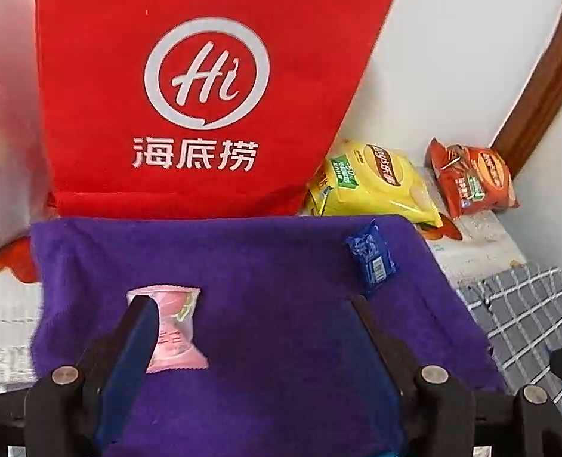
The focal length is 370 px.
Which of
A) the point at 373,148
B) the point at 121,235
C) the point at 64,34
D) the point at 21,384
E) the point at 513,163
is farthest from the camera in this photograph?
the point at 513,163

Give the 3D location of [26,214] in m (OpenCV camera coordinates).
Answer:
(-0.213, -0.009, 0.256)

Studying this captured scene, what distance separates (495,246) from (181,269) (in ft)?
1.45

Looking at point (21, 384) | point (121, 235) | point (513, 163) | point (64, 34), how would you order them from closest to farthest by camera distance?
point (64, 34), point (21, 384), point (121, 235), point (513, 163)

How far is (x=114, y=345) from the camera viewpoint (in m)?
0.08

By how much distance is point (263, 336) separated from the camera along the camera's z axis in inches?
10.91

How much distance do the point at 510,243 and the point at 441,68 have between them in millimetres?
286

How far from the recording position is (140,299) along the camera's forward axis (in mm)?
104

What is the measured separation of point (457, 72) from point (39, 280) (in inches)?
21.91

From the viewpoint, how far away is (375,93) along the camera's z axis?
429 millimetres

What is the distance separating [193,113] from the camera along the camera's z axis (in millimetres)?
243

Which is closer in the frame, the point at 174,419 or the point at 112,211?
the point at 174,419

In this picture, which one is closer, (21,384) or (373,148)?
(21,384)

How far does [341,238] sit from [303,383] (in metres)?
0.14

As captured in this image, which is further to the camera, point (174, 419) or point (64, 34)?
point (174, 419)

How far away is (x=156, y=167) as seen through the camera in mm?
267

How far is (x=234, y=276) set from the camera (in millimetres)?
305

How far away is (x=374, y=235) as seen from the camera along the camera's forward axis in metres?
0.35

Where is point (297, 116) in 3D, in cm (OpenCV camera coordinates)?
(1.3, -8.5, 27.0)

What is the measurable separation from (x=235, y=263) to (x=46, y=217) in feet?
0.58

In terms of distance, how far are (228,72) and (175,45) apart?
4.1cm

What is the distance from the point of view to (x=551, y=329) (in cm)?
38.5

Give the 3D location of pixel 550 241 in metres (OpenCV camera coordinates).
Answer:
(0.495, 0.030, 0.540)
